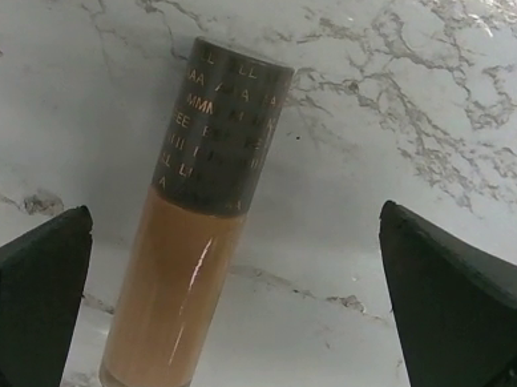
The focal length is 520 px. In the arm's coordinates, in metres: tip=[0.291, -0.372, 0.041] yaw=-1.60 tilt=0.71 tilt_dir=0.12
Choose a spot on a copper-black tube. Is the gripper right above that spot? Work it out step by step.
Copper-black tube: at (190, 258)
Spot straight below the gripper: (235, 217)
Offset right in the picture ≈ -0.013 m
Offset up in the picture ≈ -0.012 m
Picture right, in the arm's axes = (cos(yaw), sin(yaw)) = (cos(-1.60), sin(-1.60)) = (-0.029, -1.000)
Picture up, in the arm's axes = (-sin(yaw), cos(yaw)) = (1.000, -0.029)
Move = offset right × picture right + offset up × picture up = -0.013 × (-0.029, -1.000) + (-0.012) × (1.000, -0.029) = (-0.012, 0.013) m
Target = tip + move = (0.291, -0.372) + (-0.012, 0.013) = (0.279, -0.359) m
Distance to move = √((-0.012)² + 0.013²) = 0.018 m
Lined up (within 0.02 m)? 0.018 < 0.02, so yes
